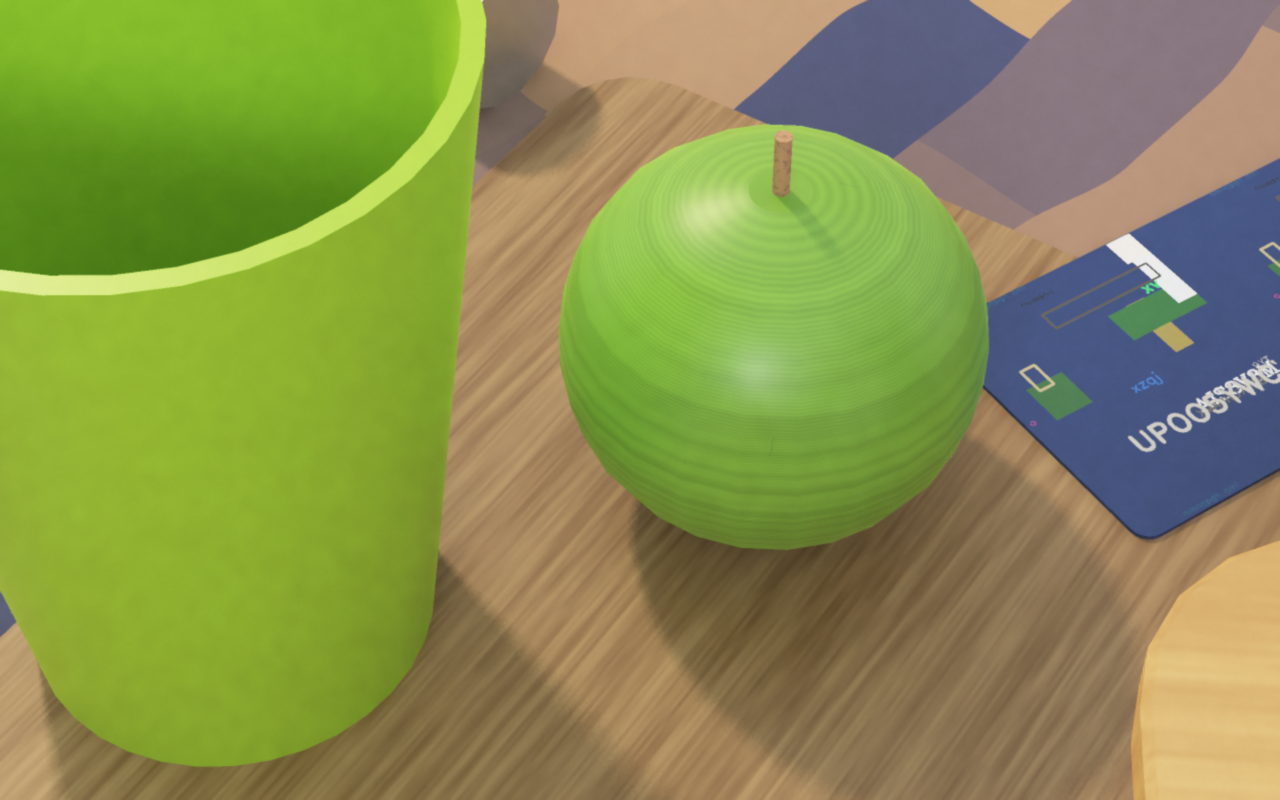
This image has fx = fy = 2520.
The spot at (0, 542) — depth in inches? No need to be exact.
13
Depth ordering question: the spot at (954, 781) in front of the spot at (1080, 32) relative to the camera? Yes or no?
Yes.
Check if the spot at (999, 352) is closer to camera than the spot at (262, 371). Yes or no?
No.
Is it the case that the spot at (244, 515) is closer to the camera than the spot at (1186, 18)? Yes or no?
Yes.
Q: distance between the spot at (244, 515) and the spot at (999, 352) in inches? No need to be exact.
6
